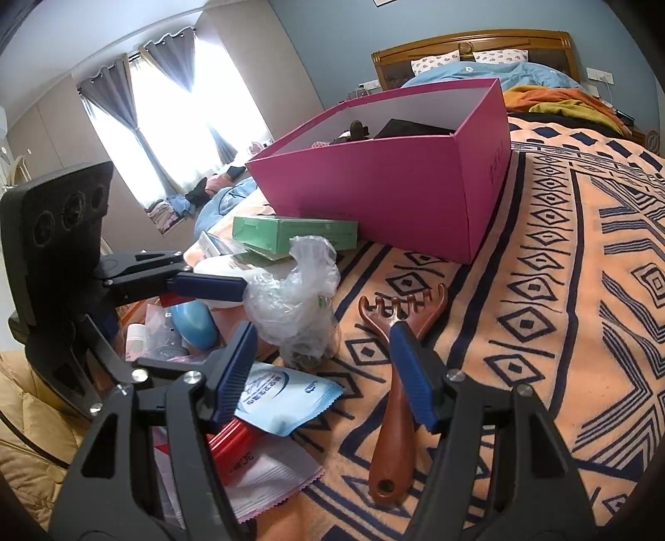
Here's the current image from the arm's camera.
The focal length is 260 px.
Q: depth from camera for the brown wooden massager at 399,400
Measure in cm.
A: Depth: 12.8 centimeters.
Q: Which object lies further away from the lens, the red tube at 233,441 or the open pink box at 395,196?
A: The more distant is the open pink box.
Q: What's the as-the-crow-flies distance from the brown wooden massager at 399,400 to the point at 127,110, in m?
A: Looks like 2.831 meters.
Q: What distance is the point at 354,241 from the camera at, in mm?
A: It's 249 millimeters away.
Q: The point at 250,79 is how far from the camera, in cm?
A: It's 207.5 centimeters away.
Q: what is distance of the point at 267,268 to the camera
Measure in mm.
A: I'd estimate 203 millimeters.
